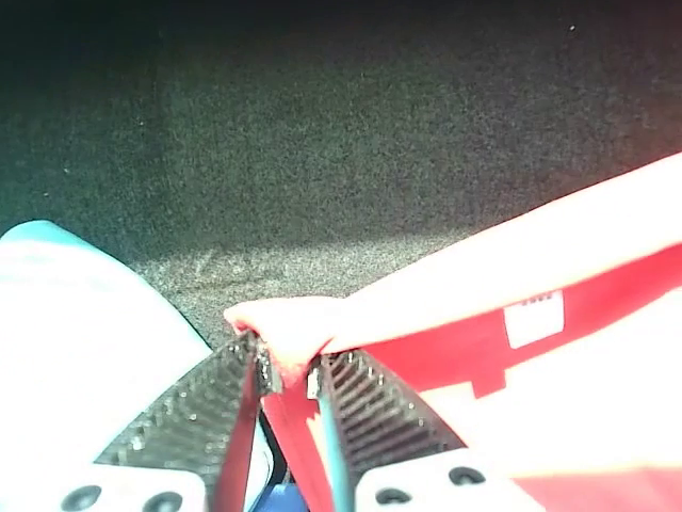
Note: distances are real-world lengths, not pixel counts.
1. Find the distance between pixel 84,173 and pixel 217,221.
Just about 6.8 cm.
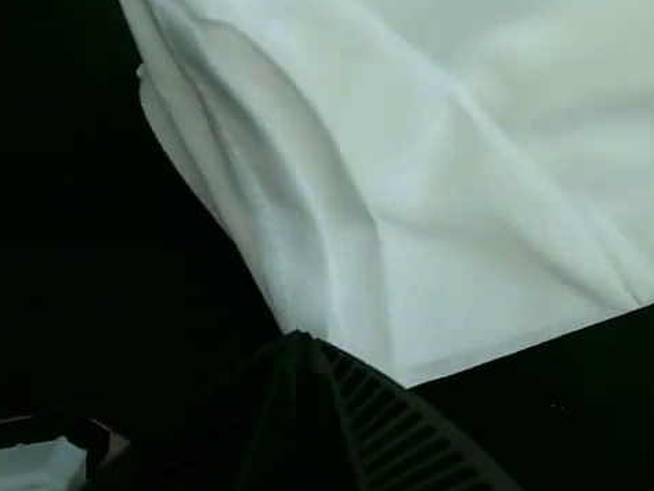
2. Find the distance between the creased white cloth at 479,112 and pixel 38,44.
Just about 9.9 cm.
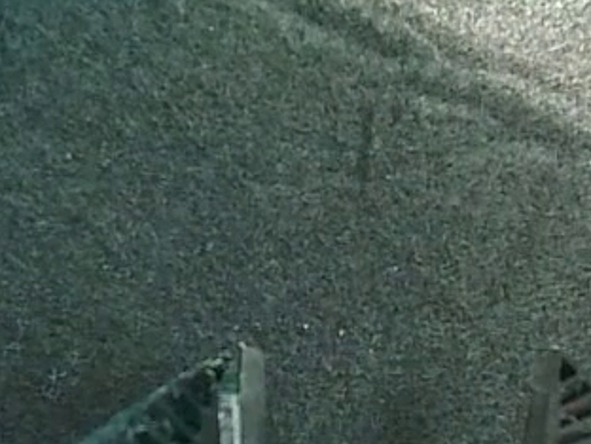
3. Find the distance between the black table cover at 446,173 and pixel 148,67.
Just about 5.6 cm.
